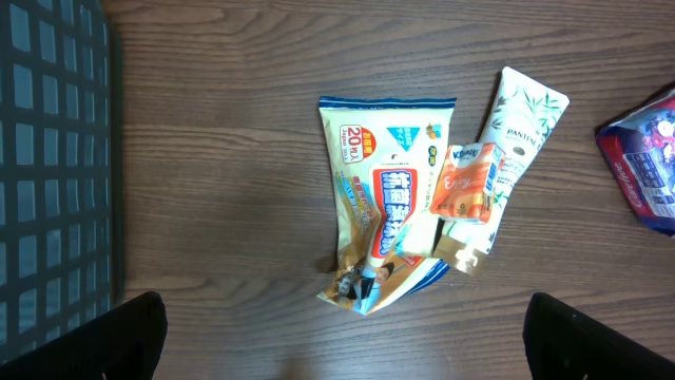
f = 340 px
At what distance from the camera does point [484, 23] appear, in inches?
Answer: 14in
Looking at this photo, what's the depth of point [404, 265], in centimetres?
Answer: 34cm
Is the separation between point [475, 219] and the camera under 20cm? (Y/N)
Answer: N
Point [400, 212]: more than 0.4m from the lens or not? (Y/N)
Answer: N
